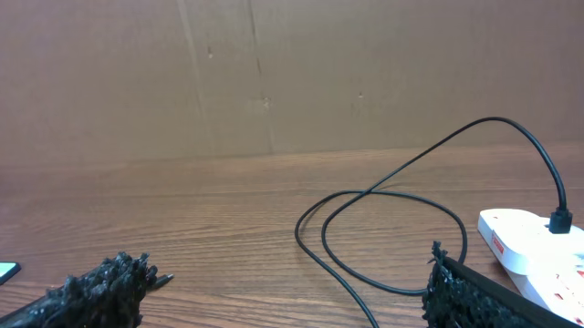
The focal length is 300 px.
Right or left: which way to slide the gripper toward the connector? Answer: right
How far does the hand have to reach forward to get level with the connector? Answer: 14.4 centimetres
